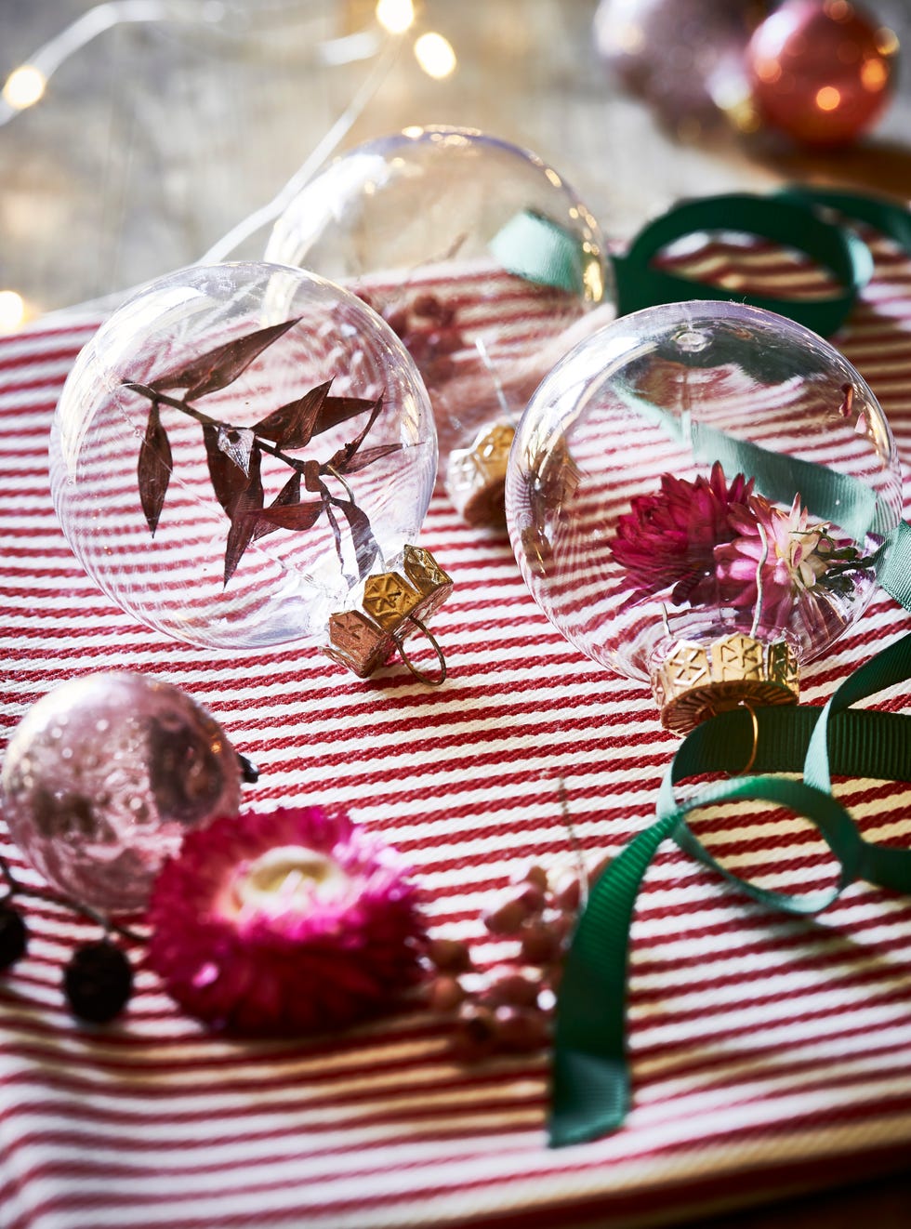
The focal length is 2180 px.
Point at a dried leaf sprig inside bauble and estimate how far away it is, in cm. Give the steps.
Location: (252, 445)
Edge pixels: (125, 381), (377, 546)
Size in the image = √((377 − 125)² + (546 − 381)²) = 301 px
Physical size ≈ 6.2 cm
Distance = focal length × physical size ÷ size in the image = 2180 × 6.2 ÷ 301 = 44.9 cm
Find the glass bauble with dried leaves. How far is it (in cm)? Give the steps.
Location: (250, 465)
Edge pixels: (121, 310), (434, 679)
Size in the image = √((434 − 121)² + (679 − 310)²) = 484 px
Physical size ≈ 9.9 cm
Distance = focal length × physical size ÷ size in the image = 2180 × 9.9 ÷ 484 = 44.6 cm
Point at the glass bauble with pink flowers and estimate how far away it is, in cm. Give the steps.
Location: (702, 500)
Edge pixels: (694, 301), (709, 714)
Size in the image = √((709 − 694)² + (714 − 301)²) = 413 px
Physical size ≈ 8.4 cm
Distance = focal length × physical size ÷ size in the image = 2180 × 8.4 ÷ 413 = 44.3 cm
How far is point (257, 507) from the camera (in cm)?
44.3
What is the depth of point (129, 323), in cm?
44.2
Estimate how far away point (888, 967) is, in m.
0.407
